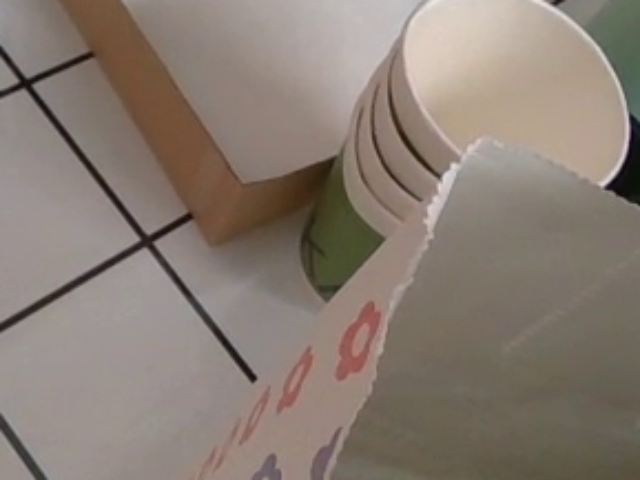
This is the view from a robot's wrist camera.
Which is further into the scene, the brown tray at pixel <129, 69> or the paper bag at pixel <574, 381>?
the brown tray
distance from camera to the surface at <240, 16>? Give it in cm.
44.5cm
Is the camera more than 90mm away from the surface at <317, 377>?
yes
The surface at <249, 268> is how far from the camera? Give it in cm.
41.7cm
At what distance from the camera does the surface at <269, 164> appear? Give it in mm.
413mm
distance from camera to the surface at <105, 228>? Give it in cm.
40.1cm
